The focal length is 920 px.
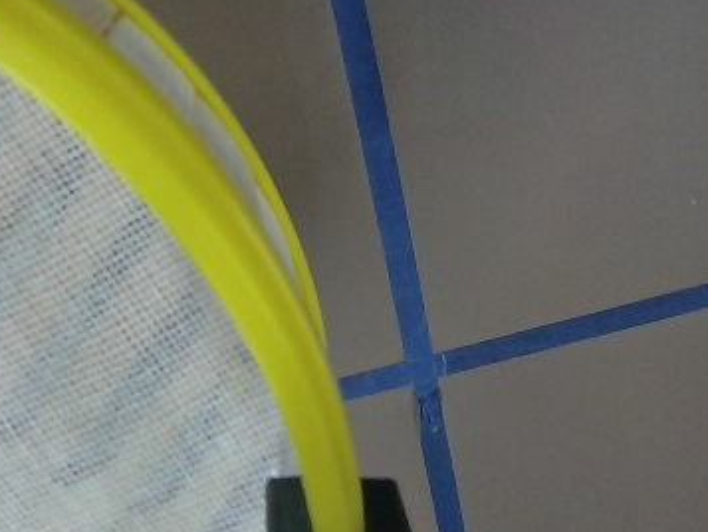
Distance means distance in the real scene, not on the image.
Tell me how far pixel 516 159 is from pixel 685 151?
0.186 ft

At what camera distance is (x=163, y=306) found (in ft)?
0.478

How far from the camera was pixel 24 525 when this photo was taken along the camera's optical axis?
16.4 centimetres

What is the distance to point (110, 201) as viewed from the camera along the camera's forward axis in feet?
0.451

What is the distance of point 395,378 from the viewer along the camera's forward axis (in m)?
0.334

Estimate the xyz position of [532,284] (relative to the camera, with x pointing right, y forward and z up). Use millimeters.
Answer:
(61, 326, -6)

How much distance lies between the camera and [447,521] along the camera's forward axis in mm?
367

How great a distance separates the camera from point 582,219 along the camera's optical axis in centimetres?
31.8

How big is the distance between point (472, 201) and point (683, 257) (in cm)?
8.0

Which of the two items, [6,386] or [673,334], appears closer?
[6,386]

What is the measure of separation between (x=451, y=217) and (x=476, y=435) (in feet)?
0.294

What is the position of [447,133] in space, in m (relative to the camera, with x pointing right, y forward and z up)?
(0.030, 0.296, 0.042)

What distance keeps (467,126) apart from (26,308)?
0.181 metres

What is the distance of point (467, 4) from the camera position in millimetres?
278

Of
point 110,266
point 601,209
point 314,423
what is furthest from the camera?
point 601,209

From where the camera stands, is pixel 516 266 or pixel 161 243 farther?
pixel 516 266

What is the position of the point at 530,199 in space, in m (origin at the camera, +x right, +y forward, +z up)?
(0.058, 0.311, 0.022)

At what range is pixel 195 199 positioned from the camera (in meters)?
0.104

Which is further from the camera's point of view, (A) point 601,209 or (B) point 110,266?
(A) point 601,209

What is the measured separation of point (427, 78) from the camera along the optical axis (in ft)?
0.939

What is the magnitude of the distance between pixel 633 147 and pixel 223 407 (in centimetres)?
20.3

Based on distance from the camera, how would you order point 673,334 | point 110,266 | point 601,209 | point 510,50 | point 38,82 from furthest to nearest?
point 673,334, point 601,209, point 510,50, point 110,266, point 38,82

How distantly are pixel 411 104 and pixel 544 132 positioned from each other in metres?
0.045
